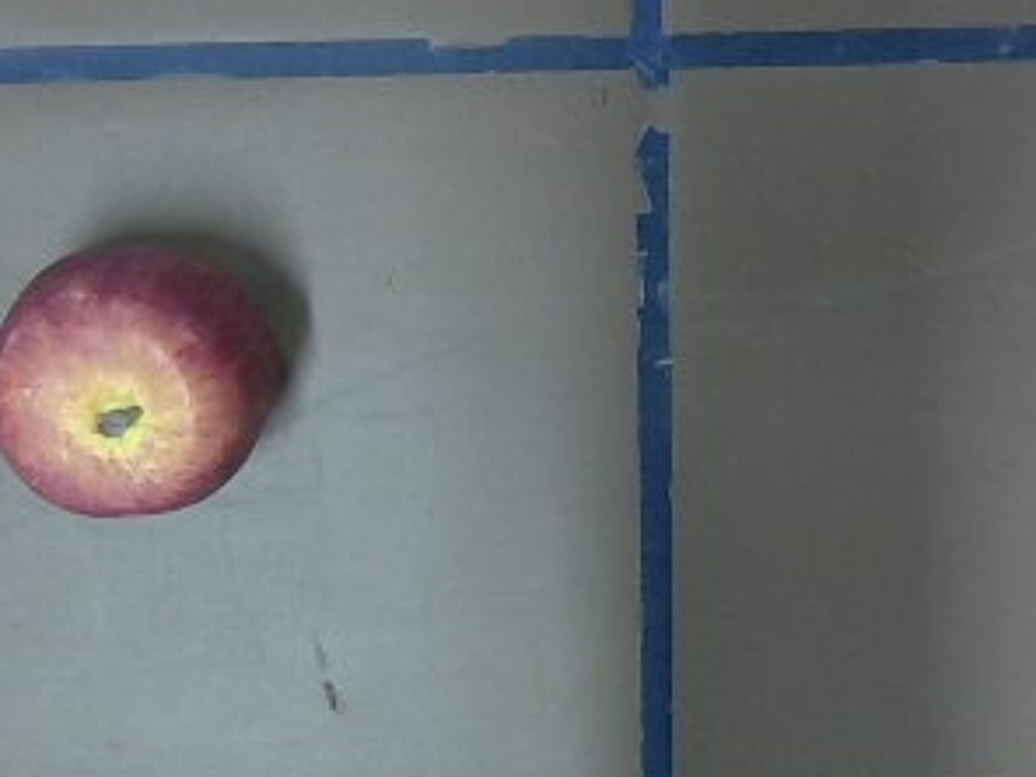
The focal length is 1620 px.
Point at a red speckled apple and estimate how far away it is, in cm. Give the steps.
Position in the image: (138, 372)
Edges: (4, 320), (255, 446)
Size in pixels = √((255 − 4)² + (446 − 320)²) = 281 px
Actual size ≈ 7.2 cm
Depth = focal length × actual size ÷ size in pixels = 1620 × 7.2 ÷ 281 = 41.5 cm
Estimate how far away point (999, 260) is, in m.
0.48
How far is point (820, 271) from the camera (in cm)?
48.3
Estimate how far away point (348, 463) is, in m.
0.49
